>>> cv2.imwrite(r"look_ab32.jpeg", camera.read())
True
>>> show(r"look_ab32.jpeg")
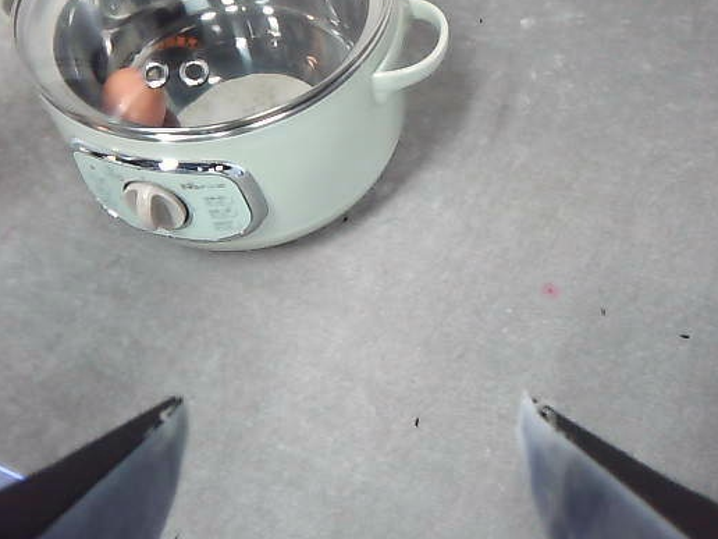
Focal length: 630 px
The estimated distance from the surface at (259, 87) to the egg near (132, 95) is 11.1 cm.
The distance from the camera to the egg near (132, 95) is 43.3 cm.
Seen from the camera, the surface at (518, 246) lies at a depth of 45.2 cm.
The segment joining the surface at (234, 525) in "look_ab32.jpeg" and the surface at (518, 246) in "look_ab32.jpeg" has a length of 26.6 cm.
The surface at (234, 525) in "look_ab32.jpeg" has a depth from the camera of 37.0 cm.
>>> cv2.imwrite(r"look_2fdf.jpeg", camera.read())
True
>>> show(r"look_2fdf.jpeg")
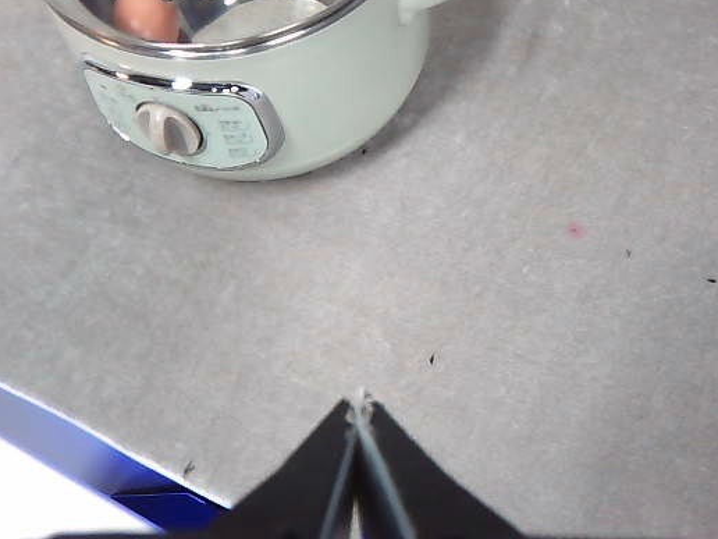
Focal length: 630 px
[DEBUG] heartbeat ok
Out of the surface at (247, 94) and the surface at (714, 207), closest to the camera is the surface at (247, 94).
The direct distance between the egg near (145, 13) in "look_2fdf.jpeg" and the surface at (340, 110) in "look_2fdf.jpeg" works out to 14.5 cm.
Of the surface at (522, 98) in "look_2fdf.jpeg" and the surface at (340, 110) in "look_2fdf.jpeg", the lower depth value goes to the surface at (340, 110) in "look_2fdf.jpeg".
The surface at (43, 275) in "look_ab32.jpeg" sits 46.6 cm from the camera.
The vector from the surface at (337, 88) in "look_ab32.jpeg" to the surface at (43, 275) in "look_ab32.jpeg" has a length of 26.5 cm.
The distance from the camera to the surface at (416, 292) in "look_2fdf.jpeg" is 41.1 cm.
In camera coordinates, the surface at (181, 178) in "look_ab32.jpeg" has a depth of 36.3 cm.
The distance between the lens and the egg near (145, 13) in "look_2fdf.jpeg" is 41.4 cm.
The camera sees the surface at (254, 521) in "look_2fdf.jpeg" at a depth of 7.9 cm.
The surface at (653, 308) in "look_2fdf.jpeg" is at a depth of 39.3 cm.
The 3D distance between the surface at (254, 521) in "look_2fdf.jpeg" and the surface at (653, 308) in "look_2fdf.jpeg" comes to 37.1 cm.
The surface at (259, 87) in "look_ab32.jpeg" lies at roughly 51.2 cm from the camera.
